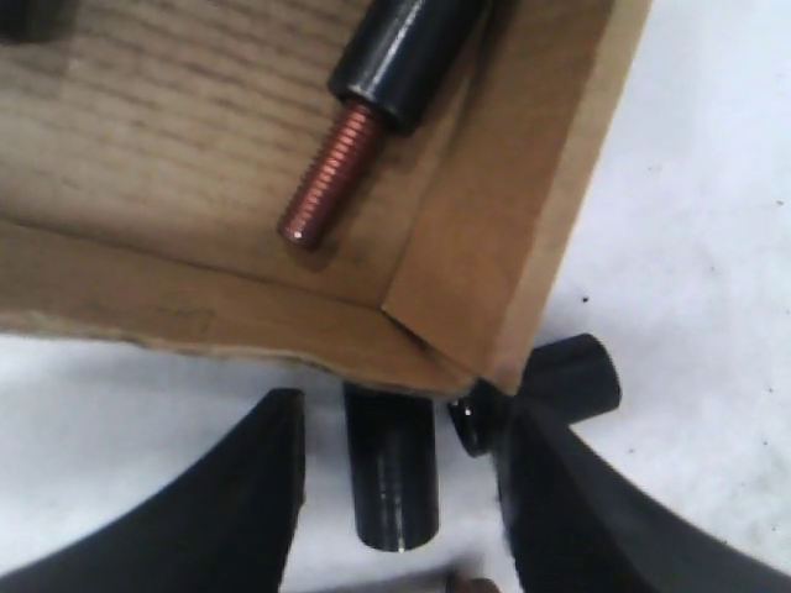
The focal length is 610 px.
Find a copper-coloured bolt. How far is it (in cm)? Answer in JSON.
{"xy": [352, 142], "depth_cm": 10.7}
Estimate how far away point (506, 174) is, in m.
0.100
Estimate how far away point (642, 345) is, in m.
0.147
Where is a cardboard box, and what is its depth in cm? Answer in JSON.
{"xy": [163, 130], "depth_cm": 10.9}
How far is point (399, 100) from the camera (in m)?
0.103
